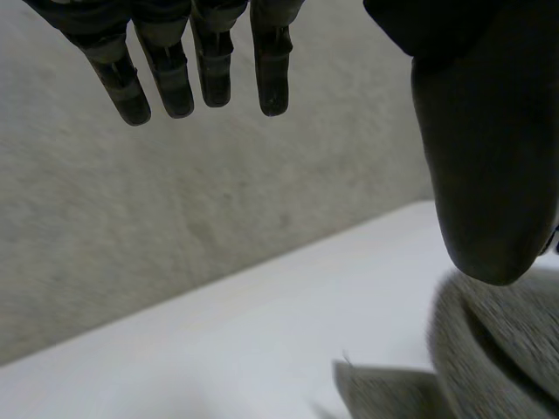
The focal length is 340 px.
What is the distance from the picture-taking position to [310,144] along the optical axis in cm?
75.1

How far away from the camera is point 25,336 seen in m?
0.513

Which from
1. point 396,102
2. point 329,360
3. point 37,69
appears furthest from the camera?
point 396,102

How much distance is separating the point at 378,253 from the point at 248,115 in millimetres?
363

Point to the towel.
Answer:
[489, 349]

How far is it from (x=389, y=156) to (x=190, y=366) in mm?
693

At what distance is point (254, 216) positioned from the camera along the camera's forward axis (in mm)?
694

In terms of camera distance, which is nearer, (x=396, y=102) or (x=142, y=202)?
(x=142, y=202)

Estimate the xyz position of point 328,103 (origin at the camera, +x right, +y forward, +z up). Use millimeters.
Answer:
(109, 770, 245)

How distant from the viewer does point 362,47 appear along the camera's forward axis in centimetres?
80.9

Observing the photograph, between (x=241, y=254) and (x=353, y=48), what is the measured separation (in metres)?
0.539

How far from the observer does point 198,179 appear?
63.2cm

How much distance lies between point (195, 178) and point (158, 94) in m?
0.156

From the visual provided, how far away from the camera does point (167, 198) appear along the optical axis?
606 mm

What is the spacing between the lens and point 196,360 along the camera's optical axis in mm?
406

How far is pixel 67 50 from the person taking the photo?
51.7 centimetres

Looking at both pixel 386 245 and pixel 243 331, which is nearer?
pixel 243 331

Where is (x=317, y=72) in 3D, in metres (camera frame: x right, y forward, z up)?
(0.081, 0.749, 0.306)
